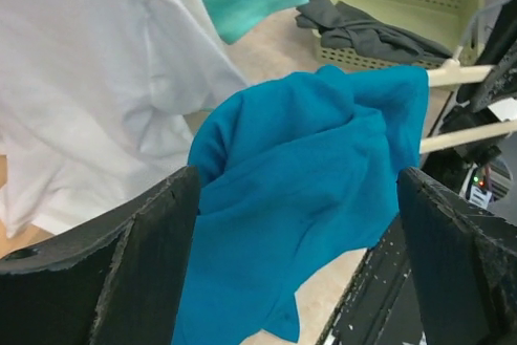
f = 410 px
The horizontal offset in the image from the tool tip to the white garment at <83, 54> is 21.4cm left.
The gripper's remaining advance to be level with the white garment at <83, 54> is 23.0cm.
